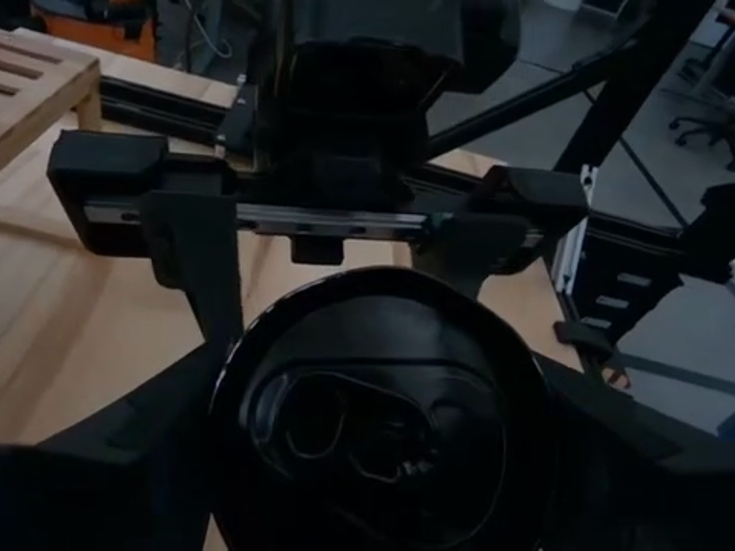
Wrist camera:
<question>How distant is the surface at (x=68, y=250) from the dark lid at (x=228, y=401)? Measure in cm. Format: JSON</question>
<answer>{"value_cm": 41.7}</answer>
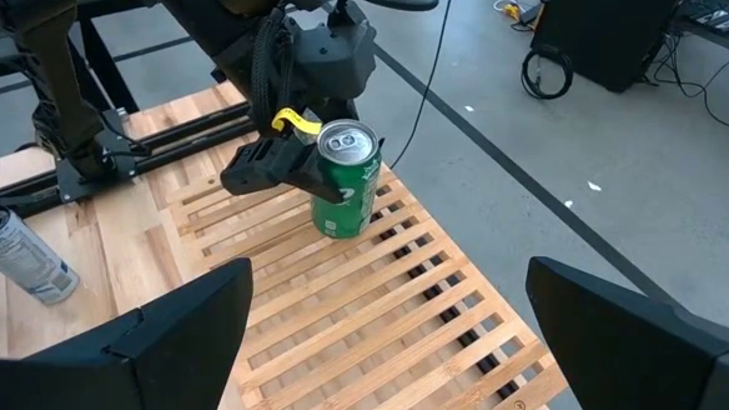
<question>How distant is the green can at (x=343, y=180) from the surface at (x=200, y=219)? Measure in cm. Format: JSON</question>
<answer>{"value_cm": 20.2}</answer>
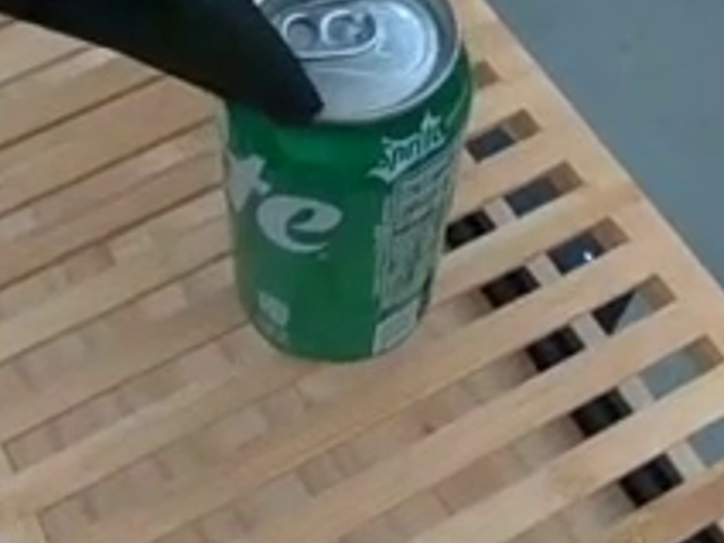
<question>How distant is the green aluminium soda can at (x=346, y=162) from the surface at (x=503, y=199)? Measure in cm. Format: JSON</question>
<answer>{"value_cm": 15.7}</answer>
